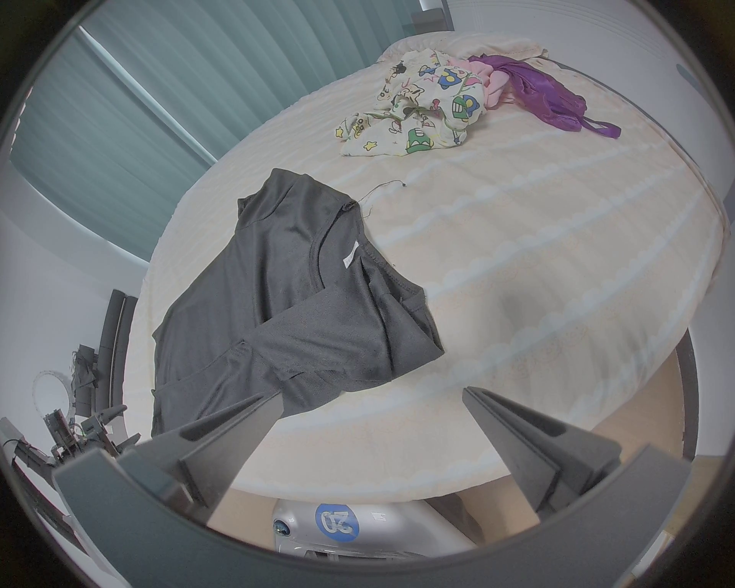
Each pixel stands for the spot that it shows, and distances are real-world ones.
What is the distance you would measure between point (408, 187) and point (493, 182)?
4.16 inches

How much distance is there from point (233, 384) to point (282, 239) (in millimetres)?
215

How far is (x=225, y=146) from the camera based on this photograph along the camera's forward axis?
1.044m

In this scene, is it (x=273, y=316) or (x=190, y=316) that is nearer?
(x=273, y=316)

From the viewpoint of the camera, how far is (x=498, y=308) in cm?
15.1

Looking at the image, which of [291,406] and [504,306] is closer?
[504,306]

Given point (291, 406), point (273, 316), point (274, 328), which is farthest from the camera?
point (273, 316)

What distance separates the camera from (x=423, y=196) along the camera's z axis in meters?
0.220

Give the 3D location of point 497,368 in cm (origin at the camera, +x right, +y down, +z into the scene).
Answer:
(10.3, 5.9, 13.6)

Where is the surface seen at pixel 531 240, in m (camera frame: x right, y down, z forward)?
(0.161, -0.053, 0.157)

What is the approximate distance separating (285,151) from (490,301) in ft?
1.929

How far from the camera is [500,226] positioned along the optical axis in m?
0.174

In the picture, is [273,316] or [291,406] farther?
[273,316]

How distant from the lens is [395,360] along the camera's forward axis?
0.536ft

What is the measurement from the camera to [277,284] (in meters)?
0.246

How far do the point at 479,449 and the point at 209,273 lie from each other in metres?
0.487

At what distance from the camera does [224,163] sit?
74.8 centimetres

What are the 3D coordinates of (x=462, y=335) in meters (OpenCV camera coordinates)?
(0.080, 0.034, 0.155)

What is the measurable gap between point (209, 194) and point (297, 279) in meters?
0.745

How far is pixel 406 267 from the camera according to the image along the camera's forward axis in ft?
0.647

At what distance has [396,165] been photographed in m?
0.256

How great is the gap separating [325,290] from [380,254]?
69 mm

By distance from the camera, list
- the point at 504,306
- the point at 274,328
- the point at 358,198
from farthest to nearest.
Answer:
the point at 358,198 → the point at 274,328 → the point at 504,306
